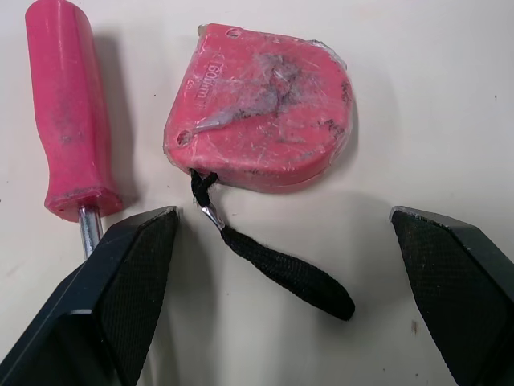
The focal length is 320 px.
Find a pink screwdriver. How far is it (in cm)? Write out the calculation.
Pixel: (68, 112)
Edges: (39, 133), (108, 121)
Size in the image = √((108 − 39)² + (133 − 121)²) = 70 px
Real size ≈ 2.1 cm
Depth = focal length × real size / size in the image = 320 × 2.1 / 70 = 9.6 cm
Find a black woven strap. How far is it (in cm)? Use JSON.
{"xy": [281, 273], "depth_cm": 9.2}
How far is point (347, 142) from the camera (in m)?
0.109
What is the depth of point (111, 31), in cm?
13.1
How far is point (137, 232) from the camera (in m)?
0.074
